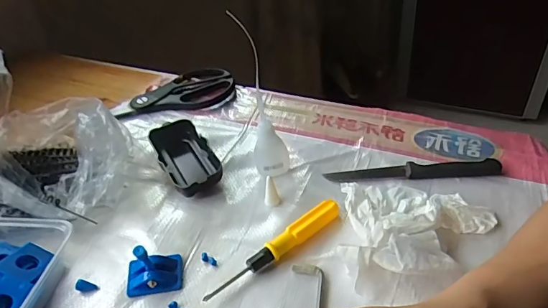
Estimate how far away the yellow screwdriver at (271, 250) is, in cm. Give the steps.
Opposite edges: (205, 301), (337, 203)
Real size across the line of sight ≈ 14.4 cm
Apparent size = sqrt((337 - 205)^2 + (301 - 203)^2) = 164 px
Focal length ≈ 430 px
Distance = focal length * real size / apparent size = 430 * 14.4 / 164 = 37.8 cm
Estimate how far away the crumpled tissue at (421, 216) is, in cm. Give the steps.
Opposite edges: (344, 208), (498, 220)
Real size across the line of sight ≈ 13.4 cm
Apparent size = sqrt((498 - 344)^2 + (220 - 208)^2) = 154 px
Distance = focal length * real size / apparent size = 430 * 13.4 / 154 = 37.4 cm
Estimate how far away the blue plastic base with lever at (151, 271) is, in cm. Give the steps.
Opposite edges: (128, 272), (183, 272)
Real size across the line of sight ≈ 4.6 cm
Apparent size = 183 - 128 = 55 px
Distance = focal length * real size / apparent size = 430 * 4.6 / 55 = 36.0 cm
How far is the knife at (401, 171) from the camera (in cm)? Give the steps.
Opposite edges: (322, 174), (502, 167)
Real size across the line of sight ≈ 18.4 cm
Apparent size = sqrt((502 - 322)^2 + (174 - 167)^2) = 180 px
Distance = focal length * real size / apparent size = 430 * 18.4 / 180 = 44.0 cm
